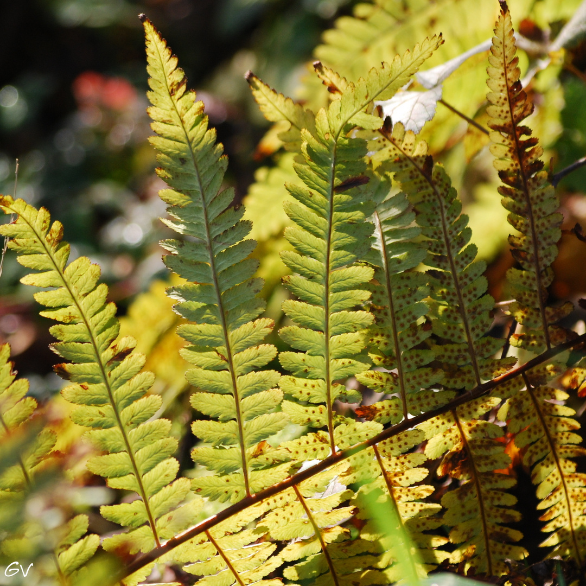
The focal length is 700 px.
Q1. Any idea how wide the green fern frond at (212, 294) is? No need to be exact. Tell me briefly.
A1. It's about 0.02 m across.

Q2. length the fern frond midrib at (216, 286) please
No need to be exact. Tell me briefly.
A2. around 0.11 m

Q3. What is the longest measurement of the green fern frond at (212, 294)? No need to be exact. Tell me briefly.
A3. About 0.11 m, I think.

Q4. Give an estimate of the distance between the brown fern stem at (377, 438) and the fern frond midrib at (216, 286). No need to be exact. Tell me briefly.
A4. Straight line: 0.05 m.

